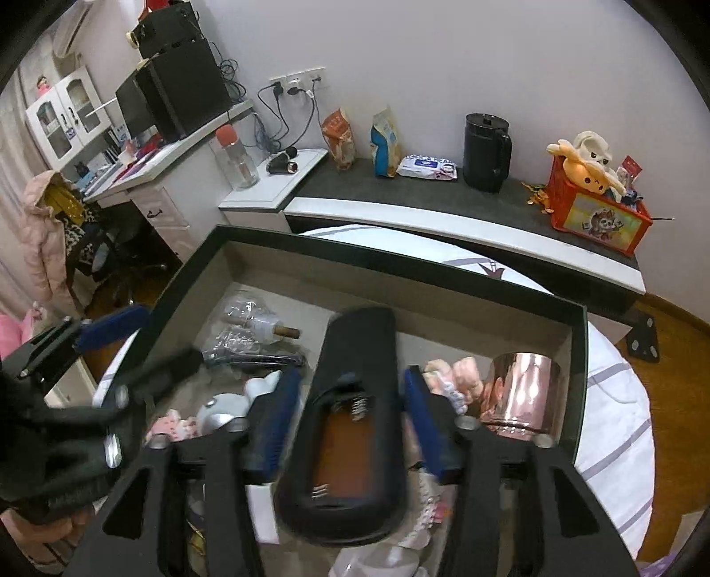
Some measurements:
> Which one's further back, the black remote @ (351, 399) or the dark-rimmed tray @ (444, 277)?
the dark-rimmed tray
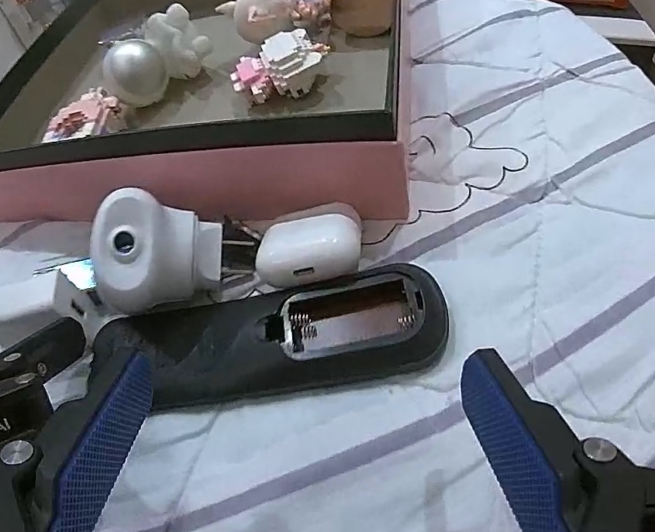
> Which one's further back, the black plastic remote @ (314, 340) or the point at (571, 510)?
the black plastic remote @ (314, 340)
